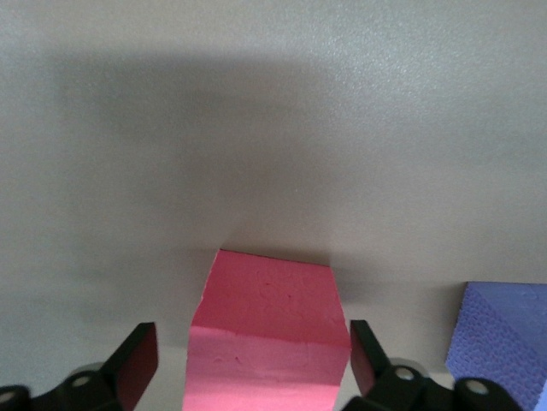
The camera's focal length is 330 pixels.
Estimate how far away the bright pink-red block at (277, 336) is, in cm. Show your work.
True size ≈ 5.9 cm
Opposite edges: (190, 329), (349, 343)
Size in the image = sqrt((349 - 190)^2 + (343 - 329)^2) = 160 px
Depth = focal length * true size / size in the image = 330 * 5.9 / 160 = 12.2 cm
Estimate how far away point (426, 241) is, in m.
0.170
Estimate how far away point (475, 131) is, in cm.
15.1
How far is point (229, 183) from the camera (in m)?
0.159
